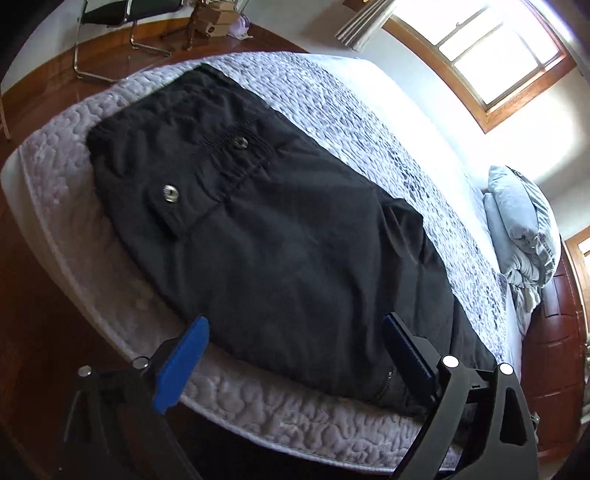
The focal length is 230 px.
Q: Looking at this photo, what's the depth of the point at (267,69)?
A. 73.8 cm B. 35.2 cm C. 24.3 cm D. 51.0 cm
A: B
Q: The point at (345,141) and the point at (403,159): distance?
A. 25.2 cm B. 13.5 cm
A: A
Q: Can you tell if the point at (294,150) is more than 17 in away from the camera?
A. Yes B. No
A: B
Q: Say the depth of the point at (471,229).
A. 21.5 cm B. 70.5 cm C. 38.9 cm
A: B
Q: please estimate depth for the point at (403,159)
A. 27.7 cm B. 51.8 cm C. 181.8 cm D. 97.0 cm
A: B
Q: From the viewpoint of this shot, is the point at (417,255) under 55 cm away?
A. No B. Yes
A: B
